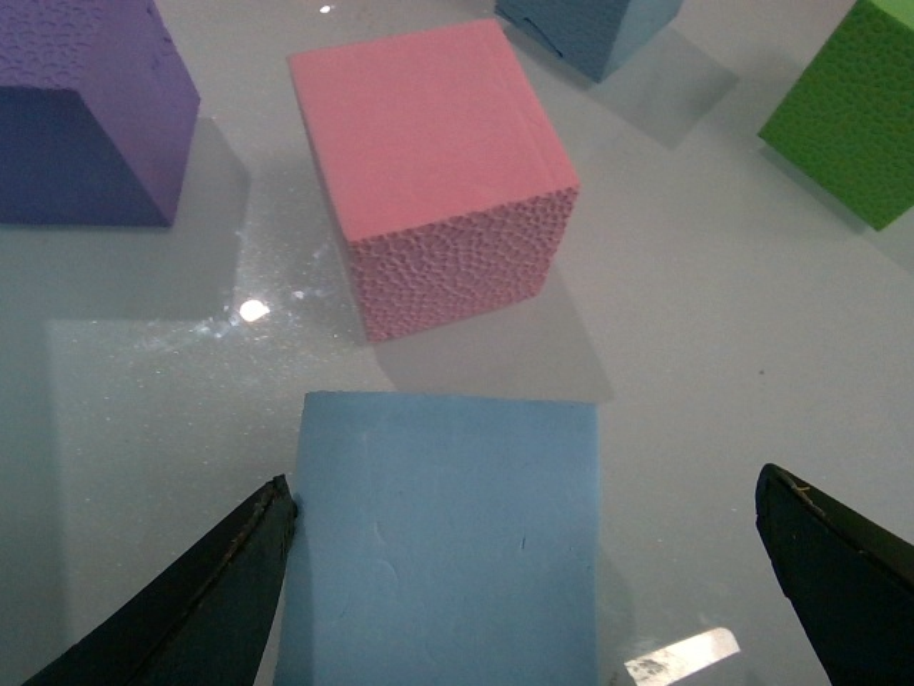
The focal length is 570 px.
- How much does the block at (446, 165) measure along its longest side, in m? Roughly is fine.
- ~0.08 metres
